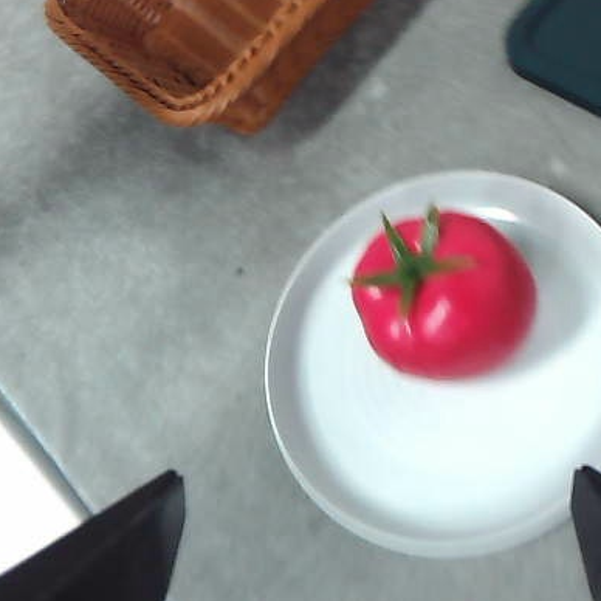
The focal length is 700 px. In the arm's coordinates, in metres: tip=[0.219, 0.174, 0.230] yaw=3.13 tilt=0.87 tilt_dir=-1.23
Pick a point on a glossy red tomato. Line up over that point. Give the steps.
Glossy red tomato: pixel (443, 287)
Where the gripper would land: (553, 583)
Error right in the picture ≈ -0.024 m
Error up in the picture ≈ 0.110 m
Picture right, in the arm's axes = (cos(yaw), sin(yaw)) = (cos(3.13), sin(3.13)) = (-1.000, 0.012)
Picture up, in the arm's axes = (-sin(yaw), cos(yaw)) = (-0.012, -1.000)
Move = error right * picture right + error up * picture up = -0.024 * (-1.000, 0.012) + 0.110 * (-0.012, -1.000) = (0.023, -0.110) m
Target = tip + move = (0.219, 0.174) + (0.023, -0.110) = (0.242, 0.064) m
Distance to move = sqrt(0.023^2 + (-0.110)^2) = 0.112 m
Lined up to begin with (within 0.02 m)? 0.112 >= 0.02, so no
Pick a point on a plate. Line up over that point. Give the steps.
Plate: pixel (432, 468)
Where the gripper would land: (553, 583)
Error right in the picture ≈ -0.051 m
Error up in the picture ≈ 0.051 m
Picture right, in the arm's axes = (cos(yaw), sin(yaw)) = (cos(3.13), sin(3.13)) = (-1.000, 0.012)
Picture up, in the arm's axes = (-sin(yaw), cos(yaw)) = (-0.012, -1.000)
Move = error right * picture right + error up * picture up = -0.051 * (-1.000, 0.012) + 0.051 * (-0.012, -1.000) = (0.050, -0.052) m
Target = tip + move = (0.219, 0.174) + (0.050, -0.052) = (0.269, 0.122) m
Distance to move = sqrt(0.050^2 + (-0.052)^2) = 0.072 m
Lined up to begin with (within 0.02 m)? 0.072 >= 0.02, so no
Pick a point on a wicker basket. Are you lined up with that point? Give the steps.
Wicker basket: pixel (208, 37)
Where the gripper would land: (553, 583)
Error right in the picture ≈ -0.194 m
Error up in the picture ≈ 0.347 m
Picture right, in the arm's axes = (cos(yaw), sin(yaw)) = (cos(3.13), sin(3.13)) = (-1.000, 0.012)
Picture up, in the arm's axes = (-sin(yaw), cos(yaw)) = (-0.012, -1.000)
Move = error right * picture right + error up * picture up = -0.194 * (-1.000, 0.012) + 0.347 * (-0.012, -1.000) = (0.190, -0.349) m
Target = tip + move = (0.219, 0.174) + (0.190, -0.349) = (0.409, -0.175) m
Distance to move = sqrt(0.190^2 + (-0.349)^2) = 0.397 m
Lined up (within 0.02 m)? 0.397 >= 0.02, so no
